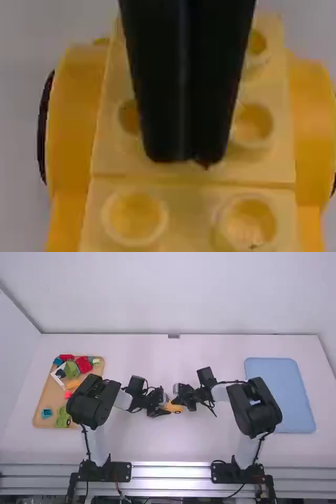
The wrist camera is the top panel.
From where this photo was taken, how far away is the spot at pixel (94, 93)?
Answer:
3.7 in.
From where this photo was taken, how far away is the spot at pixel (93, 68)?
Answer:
3.9 in.
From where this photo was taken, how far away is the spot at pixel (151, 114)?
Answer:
2.6 in.
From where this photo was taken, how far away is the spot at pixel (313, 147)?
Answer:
3.6 in.
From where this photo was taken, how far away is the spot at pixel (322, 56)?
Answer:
5.7 in.
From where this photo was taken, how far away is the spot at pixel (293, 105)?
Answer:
3.6 in.
